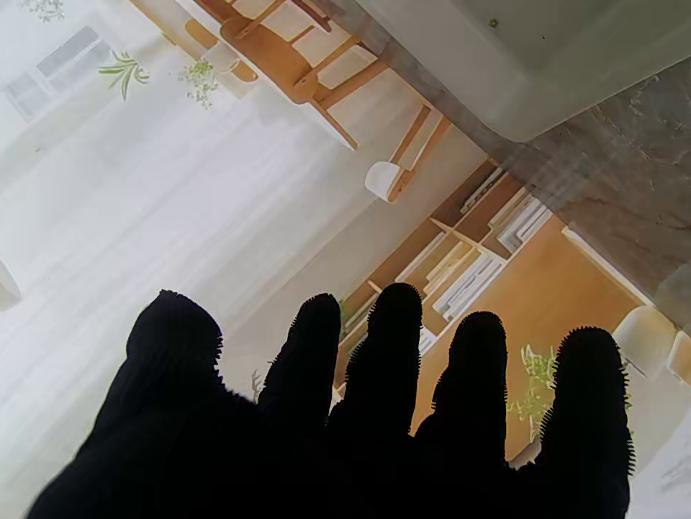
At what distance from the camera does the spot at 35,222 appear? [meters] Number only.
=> 0.512
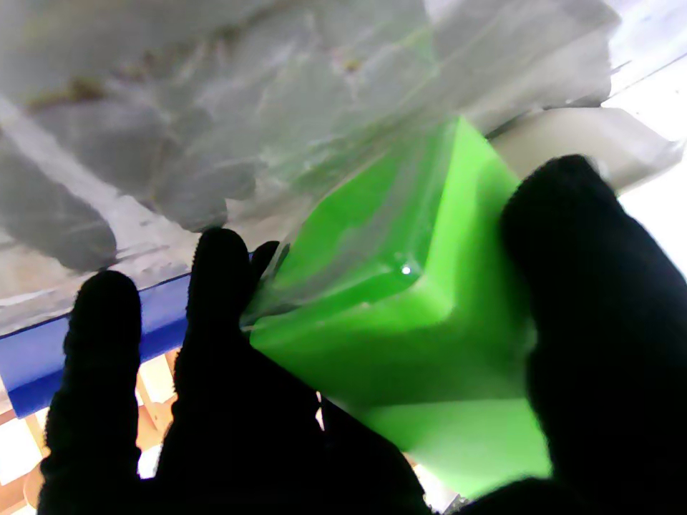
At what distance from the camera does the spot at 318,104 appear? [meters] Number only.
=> 0.069
